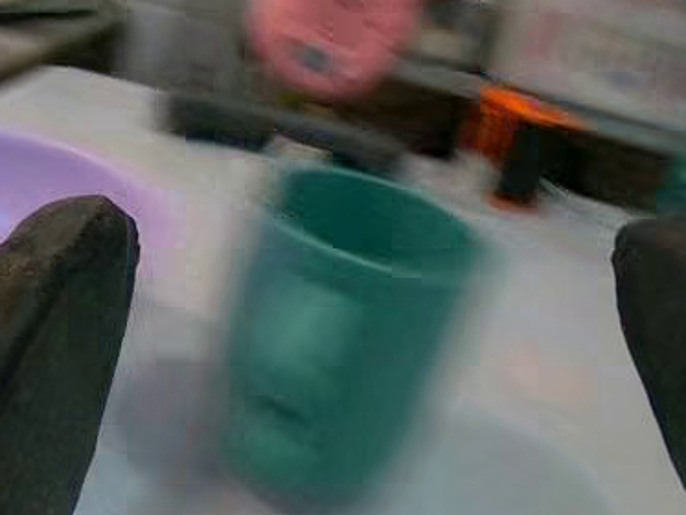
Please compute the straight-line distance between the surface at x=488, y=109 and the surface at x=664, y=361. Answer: Around 0.557 m.
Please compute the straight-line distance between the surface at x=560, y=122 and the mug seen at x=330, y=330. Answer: Around 0.457 m.
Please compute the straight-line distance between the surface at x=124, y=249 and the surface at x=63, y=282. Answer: Around 0.021 m.
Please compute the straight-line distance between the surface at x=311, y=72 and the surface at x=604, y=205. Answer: Around 0.318 m.
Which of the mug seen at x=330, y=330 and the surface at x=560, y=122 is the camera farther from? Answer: The surface at x=560, y=122 is more distant.
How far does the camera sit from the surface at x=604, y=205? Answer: 0.739 m or so.
